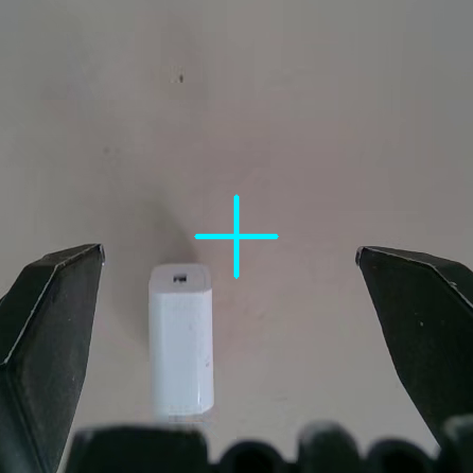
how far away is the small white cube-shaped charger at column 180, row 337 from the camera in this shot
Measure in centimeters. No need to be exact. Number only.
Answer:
13
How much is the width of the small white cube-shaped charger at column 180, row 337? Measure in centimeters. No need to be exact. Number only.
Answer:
2
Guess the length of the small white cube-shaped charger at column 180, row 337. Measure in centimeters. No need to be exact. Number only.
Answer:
5
